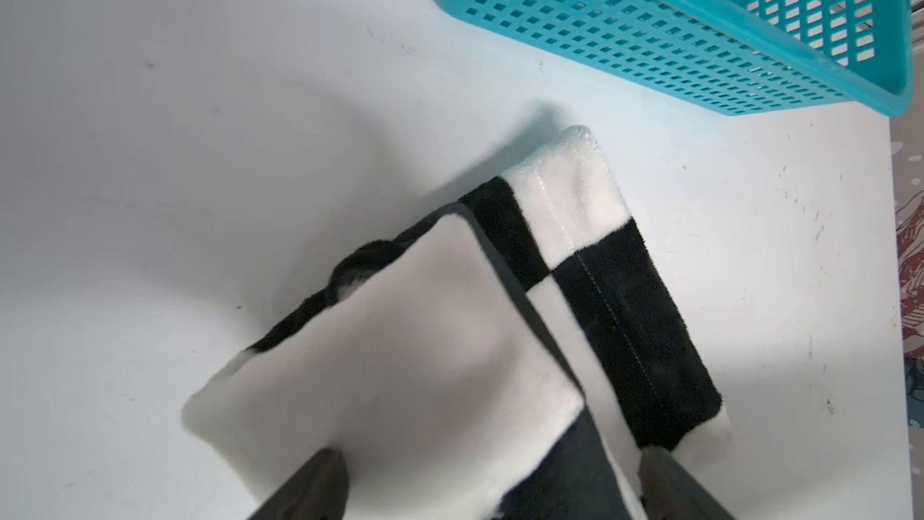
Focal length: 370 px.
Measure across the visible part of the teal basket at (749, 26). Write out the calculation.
Actual size ≈ 28.5 cm
Opposite edges: (483, 27), (910, 27)
Apparent size = 910 − 483 = 427 px
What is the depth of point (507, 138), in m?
0.231
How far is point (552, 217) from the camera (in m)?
0.215
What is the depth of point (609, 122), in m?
0.268
